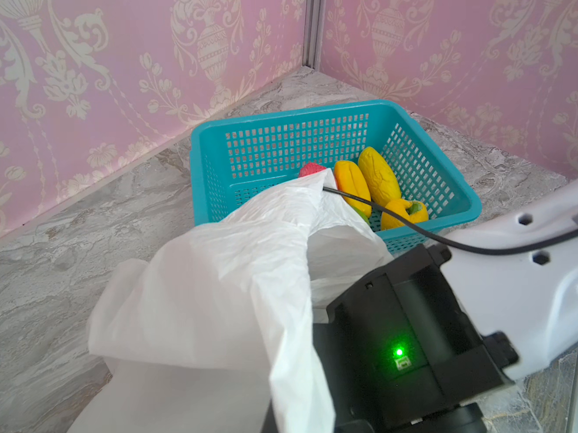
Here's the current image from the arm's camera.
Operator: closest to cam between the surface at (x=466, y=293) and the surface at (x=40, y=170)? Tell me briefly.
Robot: The surface at (x=466, y=293), it seems.
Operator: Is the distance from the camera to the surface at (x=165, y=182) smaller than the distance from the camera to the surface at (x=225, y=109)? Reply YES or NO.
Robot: YES
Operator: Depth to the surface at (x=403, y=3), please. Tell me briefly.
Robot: 64.7 centimetres or so.
